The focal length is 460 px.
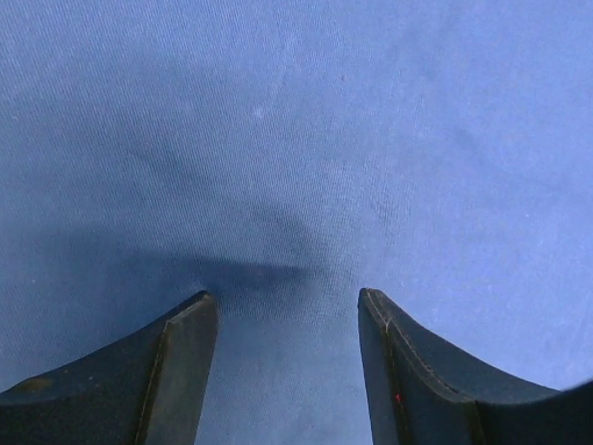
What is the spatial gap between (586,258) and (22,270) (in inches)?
9.40

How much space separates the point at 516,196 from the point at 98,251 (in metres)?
0.164

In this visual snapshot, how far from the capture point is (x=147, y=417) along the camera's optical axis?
0.083 metres

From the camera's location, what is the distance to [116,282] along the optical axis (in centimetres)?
13.3

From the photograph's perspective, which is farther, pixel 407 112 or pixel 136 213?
pixel 407 112

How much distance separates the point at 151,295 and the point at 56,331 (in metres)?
0.028

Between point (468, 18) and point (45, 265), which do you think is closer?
point (45, 265)

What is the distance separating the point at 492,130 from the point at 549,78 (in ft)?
0.119

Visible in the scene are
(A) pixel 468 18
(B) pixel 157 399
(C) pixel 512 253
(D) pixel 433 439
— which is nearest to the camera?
(D) pixel 433 439

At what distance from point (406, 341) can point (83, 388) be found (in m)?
0.062

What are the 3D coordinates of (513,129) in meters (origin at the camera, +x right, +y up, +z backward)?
(0.088, 0.038, -0.184)

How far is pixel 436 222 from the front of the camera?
0.177 meters

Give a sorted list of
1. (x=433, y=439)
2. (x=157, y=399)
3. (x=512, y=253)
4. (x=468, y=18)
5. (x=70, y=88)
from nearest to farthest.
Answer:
(x=433, y=439)
(x=157, y=399)
(x=70, y=88)
(x=468, y=18)
(x=512, y=253)

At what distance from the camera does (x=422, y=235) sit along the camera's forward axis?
0.576 feet

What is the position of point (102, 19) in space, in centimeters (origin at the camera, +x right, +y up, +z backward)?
(-5.0, 5.2, -11.9)

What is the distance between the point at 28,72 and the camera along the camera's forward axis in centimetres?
11.5

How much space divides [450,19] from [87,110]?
4.88 inches

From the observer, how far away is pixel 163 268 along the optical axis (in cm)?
13.8

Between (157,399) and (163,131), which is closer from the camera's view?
(157,399)

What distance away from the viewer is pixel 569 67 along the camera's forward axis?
7.49 inches

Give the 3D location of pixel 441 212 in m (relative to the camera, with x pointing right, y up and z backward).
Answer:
(0.057, 0.004, -0.177)

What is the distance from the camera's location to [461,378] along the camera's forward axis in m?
0.074

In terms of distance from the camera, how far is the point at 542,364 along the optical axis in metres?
0.222
